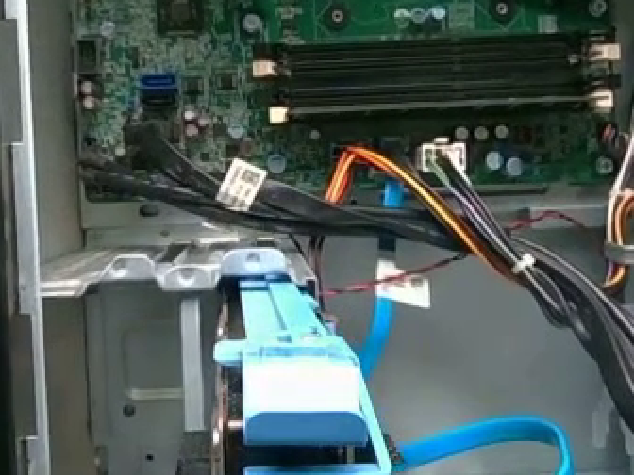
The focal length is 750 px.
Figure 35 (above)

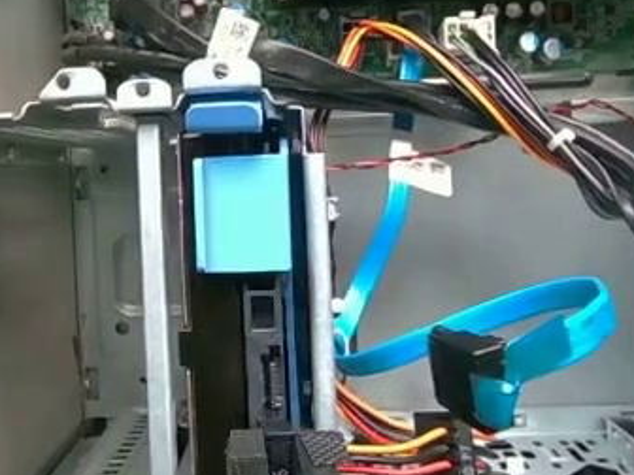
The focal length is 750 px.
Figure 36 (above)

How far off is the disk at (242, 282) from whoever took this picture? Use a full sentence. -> The photo places the disk at (242, 282) at a depth of 17.3 centimetres.
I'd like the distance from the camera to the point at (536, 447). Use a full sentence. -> From the viewpoint of this photo, the point at (536, 447) is 31.7 centimetres away.
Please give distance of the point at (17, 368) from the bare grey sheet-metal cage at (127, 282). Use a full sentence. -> From the point at (17, 368) to the bare grey sheet-metal cage at (127, 282) it is 8.8 centimetres.
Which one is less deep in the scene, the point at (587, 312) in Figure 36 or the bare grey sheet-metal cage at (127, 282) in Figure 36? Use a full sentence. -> Comparing the point at (587, 312) in Figure 36 with the bare grey sheet-metal cage at (127, 282) in Figure 36, the nearer to the camera is the point at (587, 312) in Figure 36.
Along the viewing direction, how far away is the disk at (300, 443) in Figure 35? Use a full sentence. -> Seen from the camera, the disk at (300, 443) in Figure 35 lies at a depth of 11.4 centimetres.
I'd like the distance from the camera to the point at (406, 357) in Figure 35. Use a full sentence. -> Looking through the camera, the point at (406, 357) in Figure 35 is about 37.3 centimetres away.
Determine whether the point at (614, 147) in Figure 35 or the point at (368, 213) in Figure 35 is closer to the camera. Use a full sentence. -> Of the two, the point at (614, 147) in Figure 35 and the point at (368, 213) in Figure 35, the one nearest the camera is the point at (368, 213) in Figure 35.
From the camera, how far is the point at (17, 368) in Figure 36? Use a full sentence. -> The camera is separated from the point at (17, 368) in Figure 36 by 23.8 centimetres.
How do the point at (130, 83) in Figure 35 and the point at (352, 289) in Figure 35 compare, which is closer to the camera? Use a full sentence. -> When the point at (130, 83) in Figure 35 and the point at (352, 289) in Figure 35 are compared by distance to the camera, the closer is the point at (352, 289) in Figure 35.
